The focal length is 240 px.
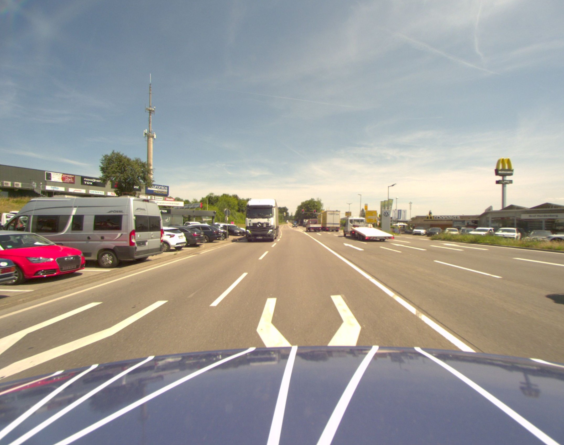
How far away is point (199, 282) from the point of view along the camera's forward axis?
7.23 m

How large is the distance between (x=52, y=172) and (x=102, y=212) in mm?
69365

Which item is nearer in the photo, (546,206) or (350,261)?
(350,261)

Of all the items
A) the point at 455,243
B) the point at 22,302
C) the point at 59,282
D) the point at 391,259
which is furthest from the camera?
the point at 455,243

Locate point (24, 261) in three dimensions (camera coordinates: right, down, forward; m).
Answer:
(-6.86, 1.05, 6.79)

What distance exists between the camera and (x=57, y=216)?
366 inches

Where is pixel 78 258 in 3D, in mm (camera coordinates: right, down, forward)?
(-6391, 1140, 7894)

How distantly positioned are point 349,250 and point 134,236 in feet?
34.4

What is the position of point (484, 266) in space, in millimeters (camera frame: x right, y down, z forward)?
(7299, 1596, 8170)

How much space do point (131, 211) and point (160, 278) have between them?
3158mm

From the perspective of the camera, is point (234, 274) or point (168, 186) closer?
point (234, 274)

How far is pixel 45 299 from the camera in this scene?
18.6ft

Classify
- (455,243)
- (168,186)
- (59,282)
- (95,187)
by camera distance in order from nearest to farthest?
(59,282)
(455,243)
(95,187)
(168,186)

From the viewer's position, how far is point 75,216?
9.25 metres

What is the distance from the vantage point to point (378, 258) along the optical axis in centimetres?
1022

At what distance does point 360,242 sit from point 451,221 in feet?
130

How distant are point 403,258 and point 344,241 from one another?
32.9 feet

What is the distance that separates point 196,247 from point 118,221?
862 cm

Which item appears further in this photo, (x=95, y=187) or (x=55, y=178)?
(x=95, y=187)

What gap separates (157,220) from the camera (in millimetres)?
10813

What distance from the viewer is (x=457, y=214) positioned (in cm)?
4782

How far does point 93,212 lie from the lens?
9.21 m

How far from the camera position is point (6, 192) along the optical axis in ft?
177
